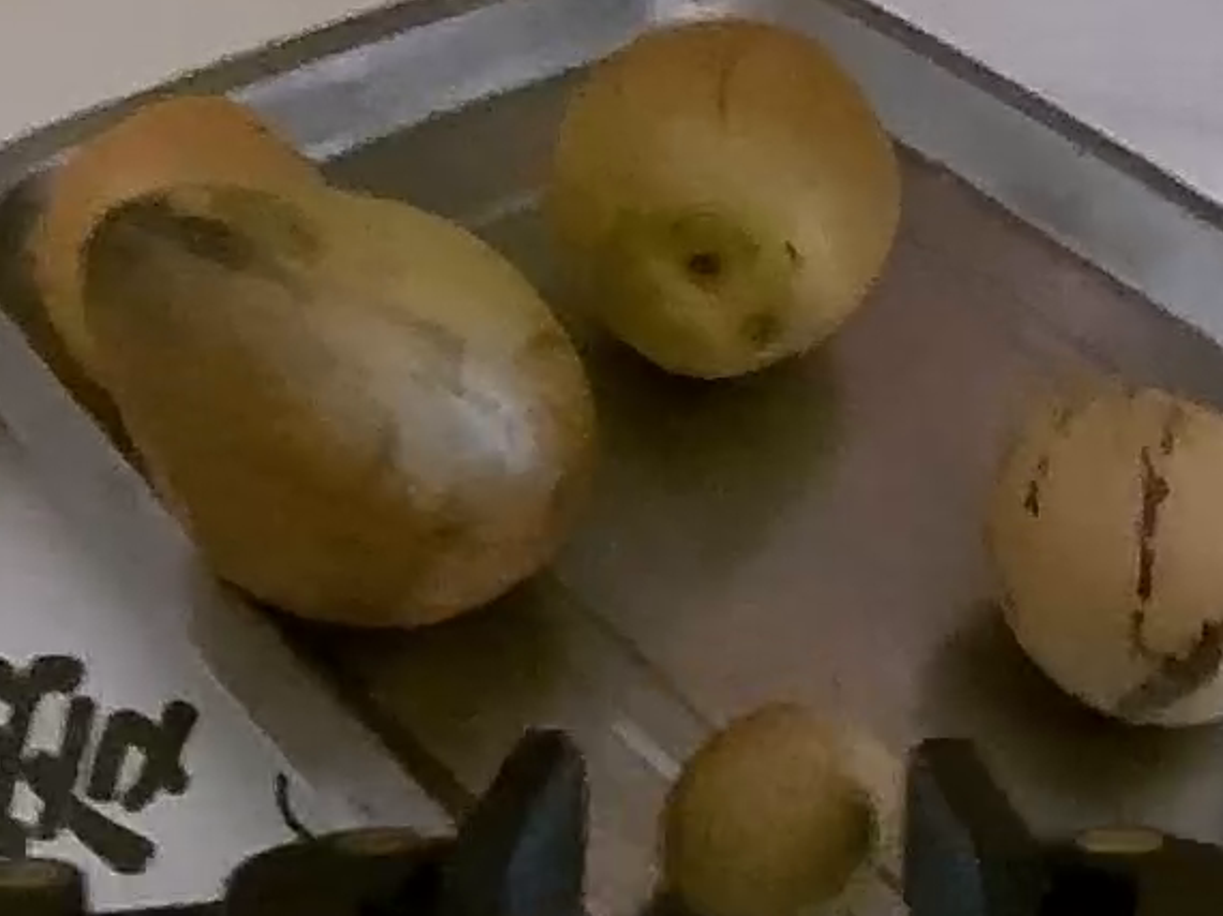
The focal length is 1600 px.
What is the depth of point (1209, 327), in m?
0.285
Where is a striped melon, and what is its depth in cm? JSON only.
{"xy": [1172, 556], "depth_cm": 18.7}
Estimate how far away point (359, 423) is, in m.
0.169
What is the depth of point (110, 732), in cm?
18.5
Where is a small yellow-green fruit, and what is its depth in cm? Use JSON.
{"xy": [775, 824], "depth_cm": 16.4}
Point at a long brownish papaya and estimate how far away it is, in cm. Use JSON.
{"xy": [346, 402], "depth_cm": 16.8}
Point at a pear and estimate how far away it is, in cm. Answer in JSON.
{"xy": [721, 198], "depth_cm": 22.6}
